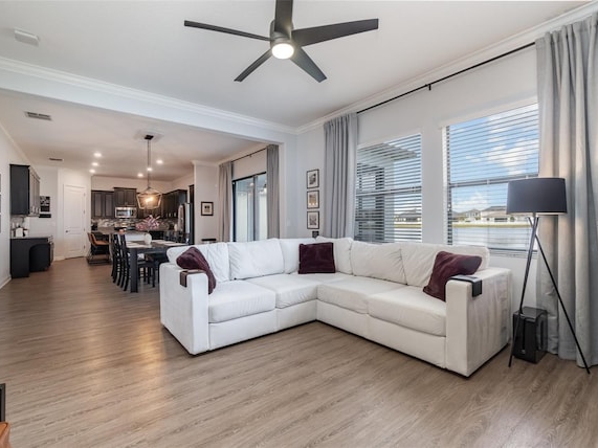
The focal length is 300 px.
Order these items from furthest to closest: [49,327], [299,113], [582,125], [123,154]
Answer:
[123,154], [299,113], [49,327], [582,125]

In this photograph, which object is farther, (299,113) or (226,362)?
(299,113)

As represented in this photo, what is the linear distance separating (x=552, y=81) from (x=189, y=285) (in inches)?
146

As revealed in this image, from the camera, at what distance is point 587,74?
249 centimetres

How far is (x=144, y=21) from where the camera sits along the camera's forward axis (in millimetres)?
2635

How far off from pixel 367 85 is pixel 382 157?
1.02 metres

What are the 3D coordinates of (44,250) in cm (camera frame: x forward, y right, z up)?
(722, -614, -64)

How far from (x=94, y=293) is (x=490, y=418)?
5.54 metres

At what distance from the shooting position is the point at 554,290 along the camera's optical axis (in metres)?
2.66

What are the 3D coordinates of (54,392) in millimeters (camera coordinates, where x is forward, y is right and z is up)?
(2106, -1717, -1183)

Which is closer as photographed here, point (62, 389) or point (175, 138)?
point (62, 389)

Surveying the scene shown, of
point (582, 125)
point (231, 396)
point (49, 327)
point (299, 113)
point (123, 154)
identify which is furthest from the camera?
point (123, 154)

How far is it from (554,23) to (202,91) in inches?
152

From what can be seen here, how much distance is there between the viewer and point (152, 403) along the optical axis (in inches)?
77.6

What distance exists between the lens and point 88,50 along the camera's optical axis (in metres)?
3.05

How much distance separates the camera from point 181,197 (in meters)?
10.2

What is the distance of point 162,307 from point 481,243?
363 cm

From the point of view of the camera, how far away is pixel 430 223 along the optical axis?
3709 millimetres

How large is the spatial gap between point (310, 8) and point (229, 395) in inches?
121

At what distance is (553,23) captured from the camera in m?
2.69

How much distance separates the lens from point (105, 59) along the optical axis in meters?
3.22

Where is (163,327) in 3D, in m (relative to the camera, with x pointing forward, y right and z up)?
(3.42, -1.54, -1.18)
